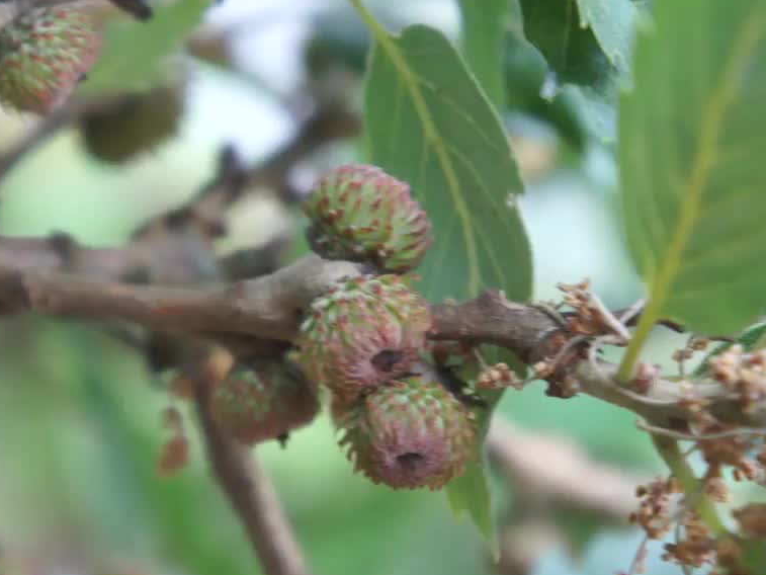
What is the maximum extent of the acorn cluster at (362, 346)?

approximately 2.3cm

Find the true width of the acorn cluster at (362, 346).

approximately 1.5cm

At what distance from the camera does the acorn cluster at (362, 346) appear?

approximately 13.9cm

i need the depth for the immature acorn at (410, 434)

approximately 13.9cm

